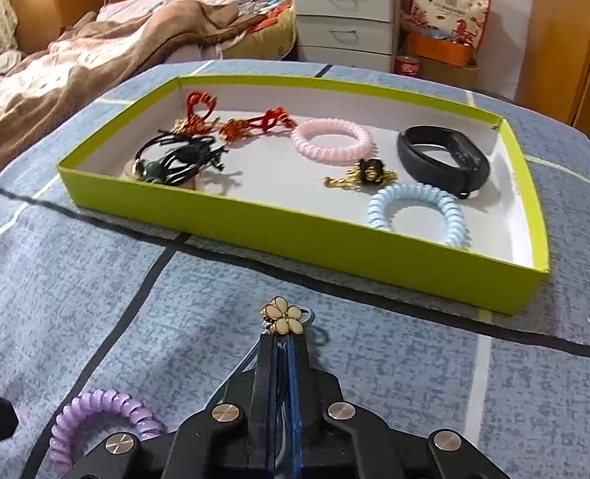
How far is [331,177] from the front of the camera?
198 millimetres

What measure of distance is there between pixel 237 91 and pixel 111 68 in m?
0.605

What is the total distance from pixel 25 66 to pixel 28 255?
177.0 centimetres

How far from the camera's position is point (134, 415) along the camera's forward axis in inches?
4.05

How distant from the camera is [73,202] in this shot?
0.654ft

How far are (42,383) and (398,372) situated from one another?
157mm

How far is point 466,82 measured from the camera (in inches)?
49.58

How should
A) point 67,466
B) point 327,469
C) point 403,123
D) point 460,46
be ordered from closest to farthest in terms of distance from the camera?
point 327,469, point 67,466, point 403,123, point 460,46

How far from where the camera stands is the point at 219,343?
130 millimetres

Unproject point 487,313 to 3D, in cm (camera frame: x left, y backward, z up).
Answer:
(-8.7, -13.3, -3.2)

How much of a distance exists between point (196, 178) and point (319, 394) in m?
0.158

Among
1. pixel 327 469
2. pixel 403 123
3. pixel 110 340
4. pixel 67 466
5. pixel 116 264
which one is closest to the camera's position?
pixel 327 469

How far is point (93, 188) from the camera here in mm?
172

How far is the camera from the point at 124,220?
0.185 meters

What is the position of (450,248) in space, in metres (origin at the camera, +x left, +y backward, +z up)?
(-0.058, -0.118, -0.003)

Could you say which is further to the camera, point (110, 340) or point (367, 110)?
point (367, 110)

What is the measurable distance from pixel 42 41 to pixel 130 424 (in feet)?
8.613

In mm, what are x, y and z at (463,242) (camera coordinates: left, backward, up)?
(-88, -162, 0)

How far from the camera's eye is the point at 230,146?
0.229 meters

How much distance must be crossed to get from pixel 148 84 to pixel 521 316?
1.389 feet

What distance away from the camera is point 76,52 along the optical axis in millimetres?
908

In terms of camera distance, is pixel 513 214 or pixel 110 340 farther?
pixel 513 214

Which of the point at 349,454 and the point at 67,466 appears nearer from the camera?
the point at 349,454
